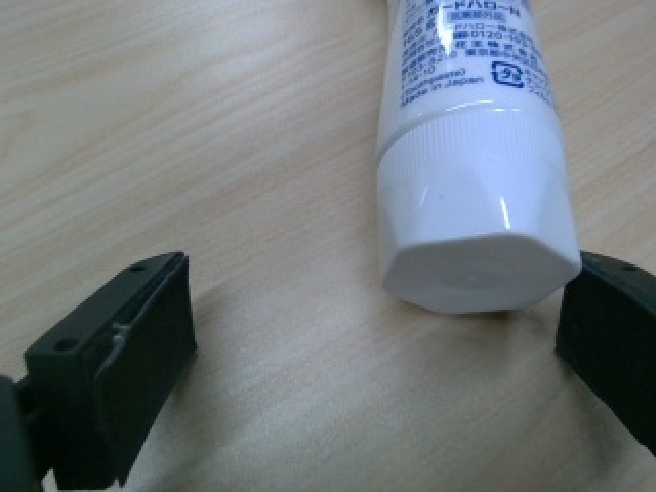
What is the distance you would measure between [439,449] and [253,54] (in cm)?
12.8

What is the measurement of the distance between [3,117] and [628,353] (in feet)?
0.558

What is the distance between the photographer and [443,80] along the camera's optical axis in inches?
3.38

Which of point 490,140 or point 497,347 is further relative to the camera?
point 497,347

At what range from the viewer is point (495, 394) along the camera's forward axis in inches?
3.98

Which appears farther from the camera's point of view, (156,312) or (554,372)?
(554,372)

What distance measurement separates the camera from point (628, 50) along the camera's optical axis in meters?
0.147

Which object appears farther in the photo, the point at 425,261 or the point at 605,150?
the point at 605,150

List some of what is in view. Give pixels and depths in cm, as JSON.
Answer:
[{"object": "toothpaste tube", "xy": [478, 154], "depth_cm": 7.8}]

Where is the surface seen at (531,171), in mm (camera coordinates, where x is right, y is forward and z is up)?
(35, 76, 13)

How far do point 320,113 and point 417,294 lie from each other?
6.9cm

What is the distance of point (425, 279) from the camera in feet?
0.287

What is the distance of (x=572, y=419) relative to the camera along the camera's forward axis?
99mm

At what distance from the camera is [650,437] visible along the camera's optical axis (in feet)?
0.226

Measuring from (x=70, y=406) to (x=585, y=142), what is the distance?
0.142 m

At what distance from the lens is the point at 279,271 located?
11.4 centimetres

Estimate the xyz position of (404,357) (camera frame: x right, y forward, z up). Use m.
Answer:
(0.018, 0.105, -0.026)

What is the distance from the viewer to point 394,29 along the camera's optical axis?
0.109 metres
